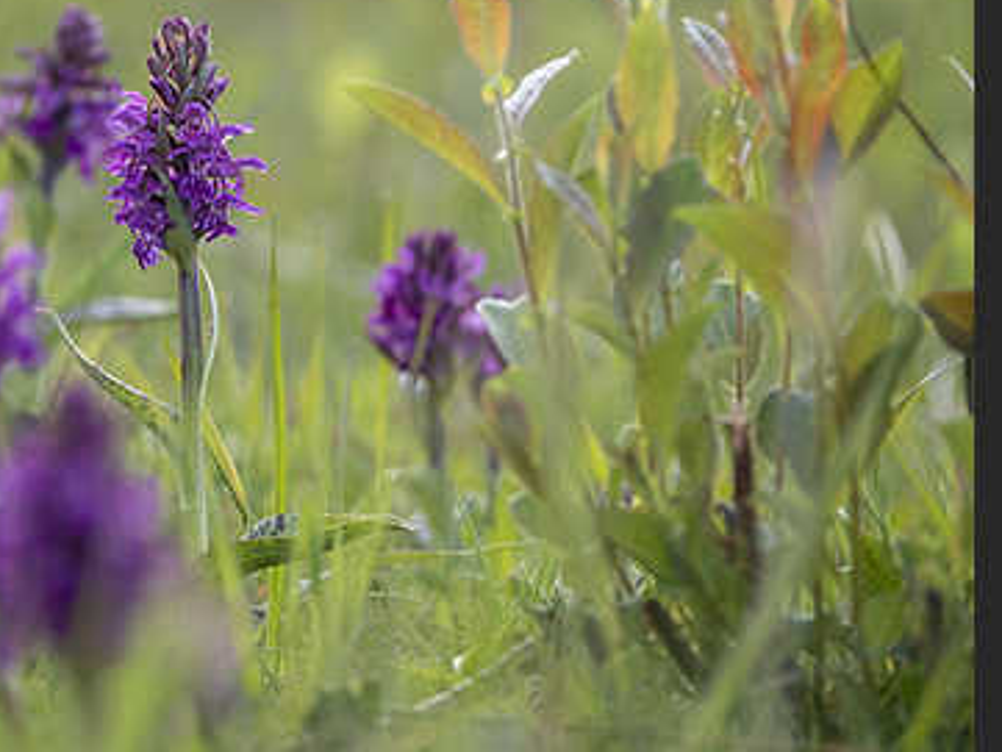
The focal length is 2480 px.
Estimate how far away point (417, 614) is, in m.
0.76
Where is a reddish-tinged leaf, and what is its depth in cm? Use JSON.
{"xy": [817, 79], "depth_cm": 66.2}
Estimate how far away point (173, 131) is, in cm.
73.3
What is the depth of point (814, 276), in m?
0.65
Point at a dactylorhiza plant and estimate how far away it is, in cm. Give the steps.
Position in the image: (179, 195)
Opposite edges: (173, 18), (201, 550)
Size in the image = √((201 − 173)² + (550 − 18)²) = 533 px
True size ≈ 15.9 cm
Depth = focal length × true size / size in the image = 2480 × 15.9 / 533 = 74.0 cm
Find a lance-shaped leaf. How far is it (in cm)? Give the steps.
Position in the image: (159, 417)
Opposite edges: (45, 312), (248, 506)
Size in the image = √((248 − 45)² + (506 − 312)²) = 281 px
True size ≈ 8.6 cm
Depth = focal length × true size / size in the image = 2480 × 8.6 / 281 = 75.9 cm
